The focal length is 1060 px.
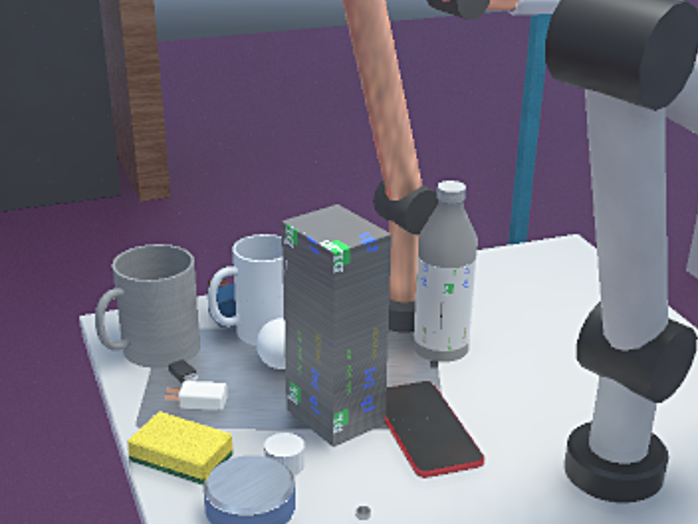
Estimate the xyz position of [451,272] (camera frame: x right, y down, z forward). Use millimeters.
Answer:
(112, 13, 1166)

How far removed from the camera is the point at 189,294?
1187 millimetres

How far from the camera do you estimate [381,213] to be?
1.239 meters

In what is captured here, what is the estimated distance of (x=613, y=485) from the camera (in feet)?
3.234

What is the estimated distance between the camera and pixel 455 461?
40.92 inches

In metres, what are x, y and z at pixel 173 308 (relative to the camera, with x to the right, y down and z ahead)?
(-0.194, 0.052, 1.174)

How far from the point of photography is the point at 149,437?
3.416 ft

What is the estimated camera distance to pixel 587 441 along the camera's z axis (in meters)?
1.028

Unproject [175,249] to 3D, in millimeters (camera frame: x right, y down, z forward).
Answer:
(-199, -14, 1225)

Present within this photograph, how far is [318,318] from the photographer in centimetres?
102.4

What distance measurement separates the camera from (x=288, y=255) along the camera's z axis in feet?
3.400

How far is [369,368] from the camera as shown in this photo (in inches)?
41.70
